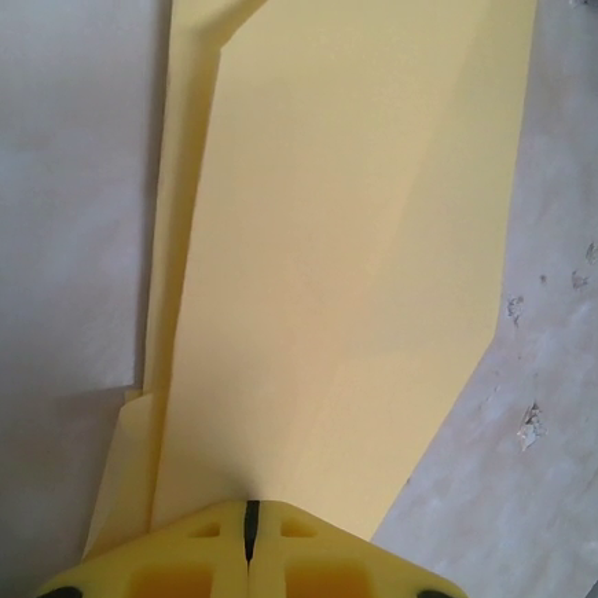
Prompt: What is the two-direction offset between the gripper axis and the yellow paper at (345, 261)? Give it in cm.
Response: It's 1.7cm to the right and 4.1cm up in the gripper's frame.

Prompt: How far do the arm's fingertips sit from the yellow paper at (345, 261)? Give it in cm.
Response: Distance is 5.0cm.

